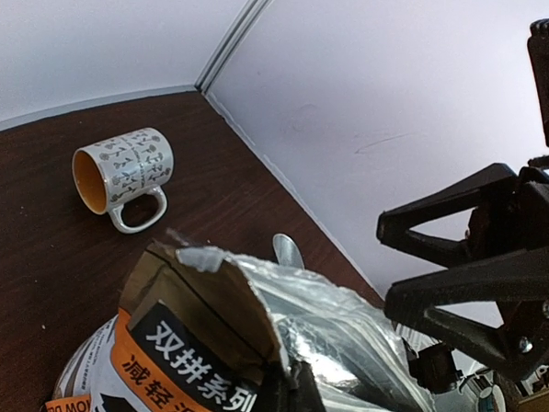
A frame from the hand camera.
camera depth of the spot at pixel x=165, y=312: 9 centimeters.
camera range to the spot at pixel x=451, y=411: 53 centimeters.
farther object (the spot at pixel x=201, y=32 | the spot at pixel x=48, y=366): The spot at pixel x=201, y=32.
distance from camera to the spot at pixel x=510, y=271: 8 centimeters.
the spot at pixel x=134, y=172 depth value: 35 centimeters.
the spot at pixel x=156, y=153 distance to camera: 38 centimeters.
